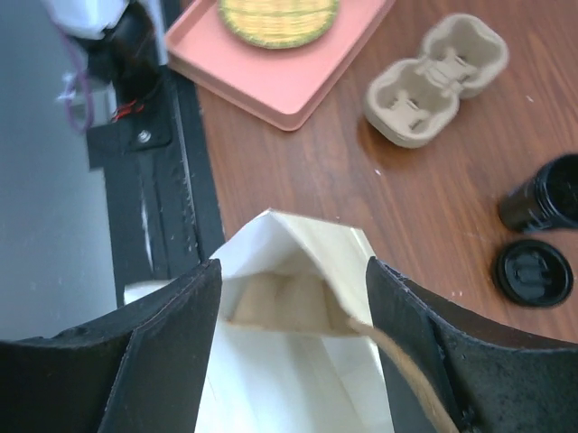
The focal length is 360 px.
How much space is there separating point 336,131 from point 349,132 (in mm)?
19

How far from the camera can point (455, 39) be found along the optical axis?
50.9 cm

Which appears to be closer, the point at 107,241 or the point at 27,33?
the point at 107,241

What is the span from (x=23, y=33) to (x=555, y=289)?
0.823m

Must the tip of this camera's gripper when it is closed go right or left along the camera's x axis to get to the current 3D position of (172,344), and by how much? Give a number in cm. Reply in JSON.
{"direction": "left", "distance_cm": 3.1}

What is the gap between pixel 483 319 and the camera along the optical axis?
0.278 ft

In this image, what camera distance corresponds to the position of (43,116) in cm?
49.4

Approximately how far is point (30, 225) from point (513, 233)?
2.144ft

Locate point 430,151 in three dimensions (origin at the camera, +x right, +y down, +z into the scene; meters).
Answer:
(0.196, -0.104, 0.515)

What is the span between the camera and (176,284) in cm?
11.1

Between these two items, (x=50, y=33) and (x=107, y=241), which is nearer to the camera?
(x=107, y=241)

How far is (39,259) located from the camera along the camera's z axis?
45.2cm

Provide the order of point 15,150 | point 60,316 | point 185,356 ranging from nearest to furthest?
1. point 185,356
2. point 60,316
3. point 15,150

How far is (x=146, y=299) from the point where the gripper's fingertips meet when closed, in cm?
6.5

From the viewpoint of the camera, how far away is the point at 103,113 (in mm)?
500

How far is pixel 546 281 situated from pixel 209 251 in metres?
0.442

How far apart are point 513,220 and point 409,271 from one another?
0.151 m

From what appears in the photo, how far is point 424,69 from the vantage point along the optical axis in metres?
0.471

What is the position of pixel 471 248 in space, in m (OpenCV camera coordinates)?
(0.242, 0.036, 0.486)

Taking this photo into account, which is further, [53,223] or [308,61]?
[308,61]

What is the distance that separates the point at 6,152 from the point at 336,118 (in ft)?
1.511

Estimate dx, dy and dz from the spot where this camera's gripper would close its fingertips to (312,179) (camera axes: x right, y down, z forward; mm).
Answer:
(25, -77, 349)

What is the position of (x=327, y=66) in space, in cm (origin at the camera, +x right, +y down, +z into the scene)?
(4.6, -22.8, 51.8)

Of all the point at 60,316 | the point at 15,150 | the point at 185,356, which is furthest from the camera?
the point at 15,150

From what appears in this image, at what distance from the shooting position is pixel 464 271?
47.8 cm

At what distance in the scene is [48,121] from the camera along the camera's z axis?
494mm

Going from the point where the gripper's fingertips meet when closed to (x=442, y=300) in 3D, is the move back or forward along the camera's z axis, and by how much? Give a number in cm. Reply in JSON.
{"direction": "back", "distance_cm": 5.1}
